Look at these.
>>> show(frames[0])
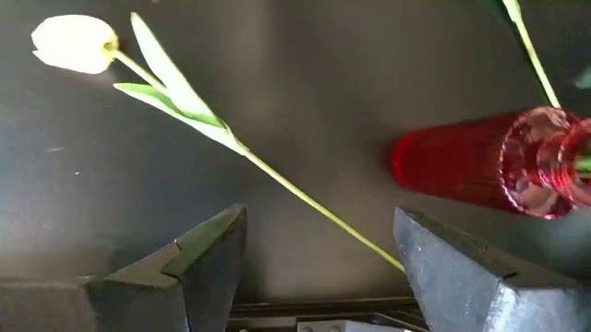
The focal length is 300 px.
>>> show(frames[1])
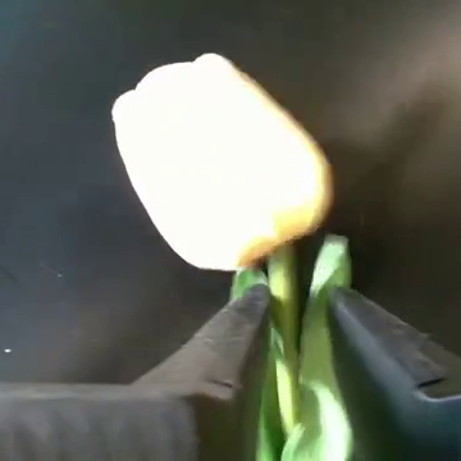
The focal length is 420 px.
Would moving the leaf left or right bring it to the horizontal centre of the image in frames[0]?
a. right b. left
a. right
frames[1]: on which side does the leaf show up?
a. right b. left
a. right
